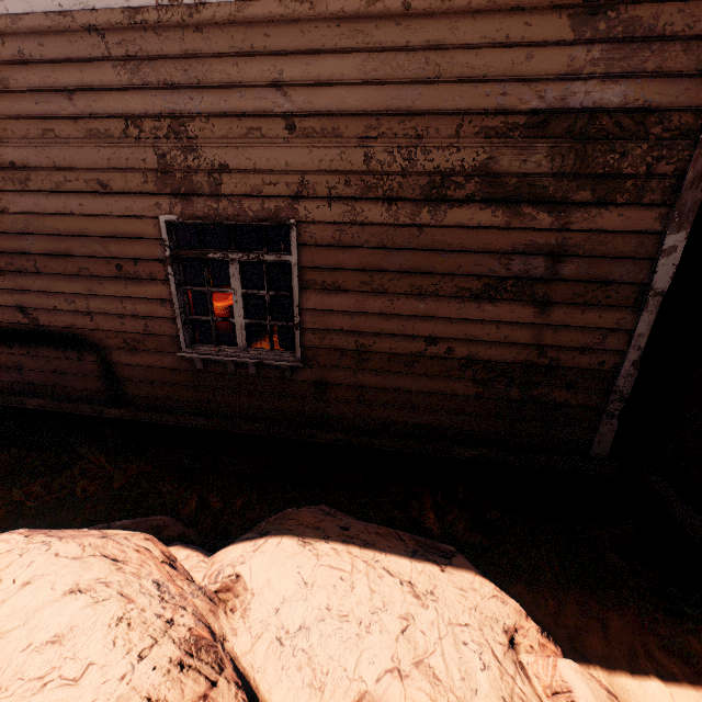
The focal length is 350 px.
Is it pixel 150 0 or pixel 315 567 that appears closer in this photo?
pixel 315 567

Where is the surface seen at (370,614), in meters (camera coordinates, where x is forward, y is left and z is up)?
(2.32, -0.13, -1.74)

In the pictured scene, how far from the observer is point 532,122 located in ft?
9.18

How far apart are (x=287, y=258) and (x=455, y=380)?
7.02 ft

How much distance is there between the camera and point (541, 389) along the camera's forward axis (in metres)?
3.62

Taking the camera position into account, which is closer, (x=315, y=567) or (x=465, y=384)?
(x=315, y=567)

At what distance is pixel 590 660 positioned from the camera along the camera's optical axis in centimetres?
295

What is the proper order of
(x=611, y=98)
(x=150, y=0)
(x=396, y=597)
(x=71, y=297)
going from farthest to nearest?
(x=71, y=297)
(x=150, y=0)
(x=611, y=98)
(x=396, y=597)

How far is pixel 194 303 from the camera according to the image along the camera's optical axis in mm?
4043

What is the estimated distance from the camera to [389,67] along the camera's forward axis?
9.18 feet

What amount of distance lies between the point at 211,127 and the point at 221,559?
377 centimetres

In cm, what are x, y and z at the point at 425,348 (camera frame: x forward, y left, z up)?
(364, -77, 3)

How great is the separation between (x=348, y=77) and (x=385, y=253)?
1436 millimetres

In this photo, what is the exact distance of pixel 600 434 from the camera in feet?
12.0

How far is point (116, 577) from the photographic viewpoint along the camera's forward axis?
188 centimetres

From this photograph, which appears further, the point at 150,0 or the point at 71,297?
the point at 71,297

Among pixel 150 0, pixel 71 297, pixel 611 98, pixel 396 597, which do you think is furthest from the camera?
pixel 71 297

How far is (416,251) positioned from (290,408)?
2275 millimetres

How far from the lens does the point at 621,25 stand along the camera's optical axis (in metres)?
2.50

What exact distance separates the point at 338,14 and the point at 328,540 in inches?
166

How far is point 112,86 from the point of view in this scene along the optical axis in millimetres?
3152

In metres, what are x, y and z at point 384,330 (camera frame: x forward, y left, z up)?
(3.63, -0.35, 0.21)

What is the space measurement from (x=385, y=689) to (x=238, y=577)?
1285 millimetres
